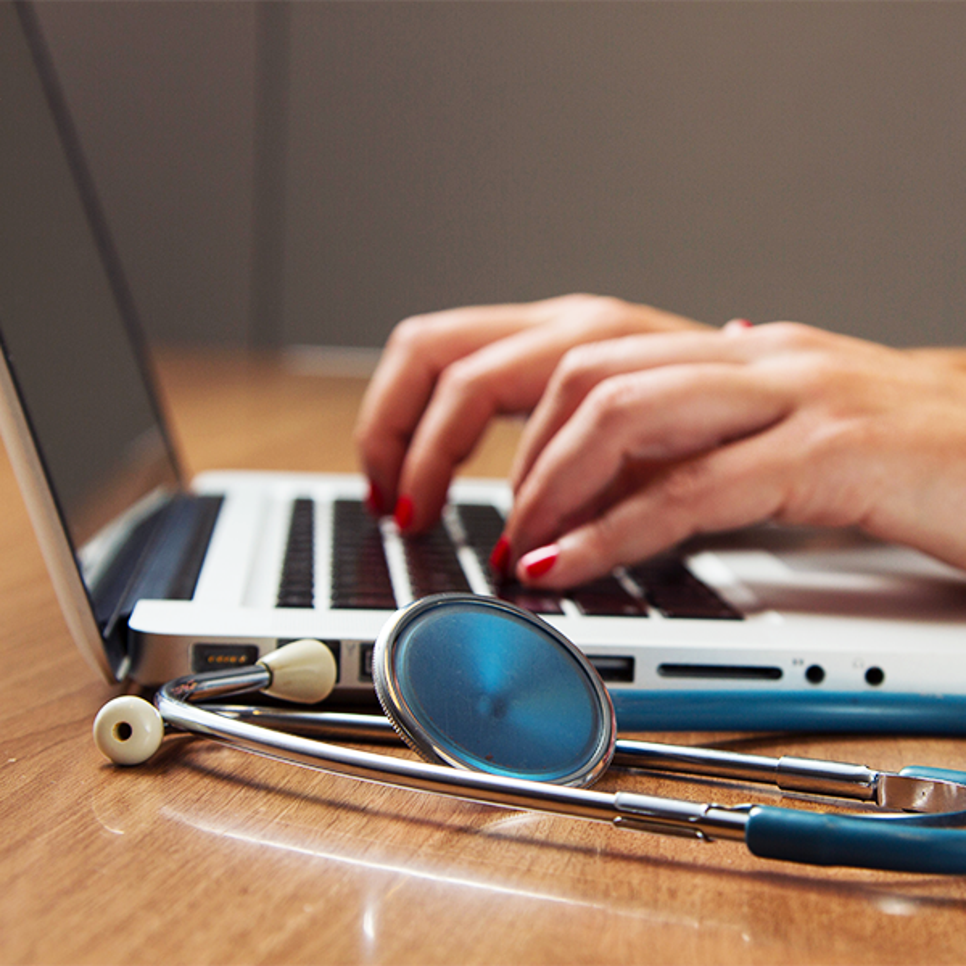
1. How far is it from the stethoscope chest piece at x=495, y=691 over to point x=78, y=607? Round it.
approx. 0.08 meters
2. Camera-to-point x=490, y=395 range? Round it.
approx. 0.45 meters
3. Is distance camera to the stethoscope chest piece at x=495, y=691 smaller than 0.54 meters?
yes
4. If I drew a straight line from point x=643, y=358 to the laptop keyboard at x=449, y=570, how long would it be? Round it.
approx. 0.07 meters
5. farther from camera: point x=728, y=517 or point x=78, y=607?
point x=728, y=517
